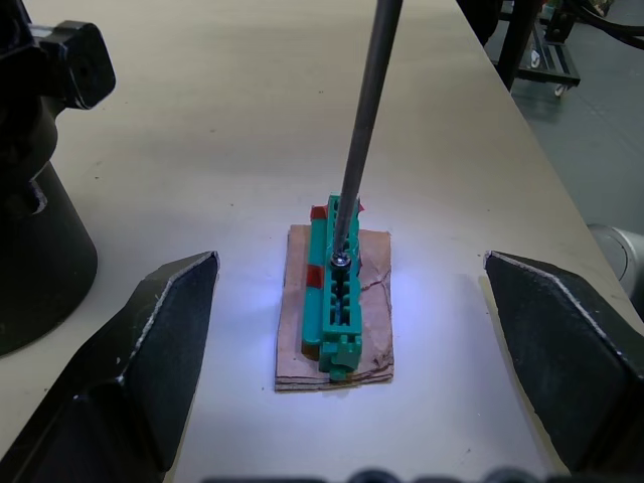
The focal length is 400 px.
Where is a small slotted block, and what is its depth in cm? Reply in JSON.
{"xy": [332, 321], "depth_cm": 8.7}
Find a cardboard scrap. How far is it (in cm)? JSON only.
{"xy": [296, 371], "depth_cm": 8.7}
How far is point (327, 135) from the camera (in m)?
0.15
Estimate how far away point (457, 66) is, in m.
0.20
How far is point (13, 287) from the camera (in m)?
0.08
